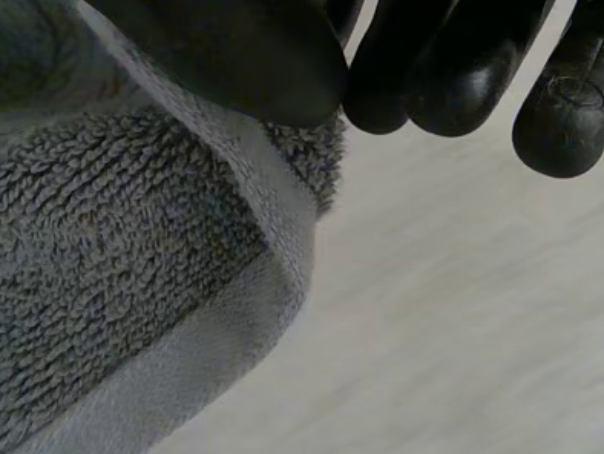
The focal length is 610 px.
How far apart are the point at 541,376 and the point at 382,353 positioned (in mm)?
142

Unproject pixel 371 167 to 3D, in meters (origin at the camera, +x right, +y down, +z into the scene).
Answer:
(0.060, -0.050, 0.511)

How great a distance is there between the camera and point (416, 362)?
1.791 ft

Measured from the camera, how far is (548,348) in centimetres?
51.7

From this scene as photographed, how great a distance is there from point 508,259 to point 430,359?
4.52 inches

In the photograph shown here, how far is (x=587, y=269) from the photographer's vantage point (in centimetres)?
50.1

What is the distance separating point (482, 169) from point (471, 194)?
0.90 inches

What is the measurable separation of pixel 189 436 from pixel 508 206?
13.84 inches

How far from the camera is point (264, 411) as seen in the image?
0.57 meters

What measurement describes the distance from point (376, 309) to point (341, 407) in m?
0.10

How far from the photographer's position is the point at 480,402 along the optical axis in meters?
0.54

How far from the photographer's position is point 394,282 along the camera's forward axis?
1.723 feet

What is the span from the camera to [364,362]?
54.9 cm

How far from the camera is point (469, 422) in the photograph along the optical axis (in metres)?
0.54

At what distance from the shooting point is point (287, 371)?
563 mm

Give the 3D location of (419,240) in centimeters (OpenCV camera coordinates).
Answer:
(10.1, 1.1, 51.6)

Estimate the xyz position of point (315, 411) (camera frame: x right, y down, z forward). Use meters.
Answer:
(0.013, 0.166, 0.561)

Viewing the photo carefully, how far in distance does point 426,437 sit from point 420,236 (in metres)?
0.18
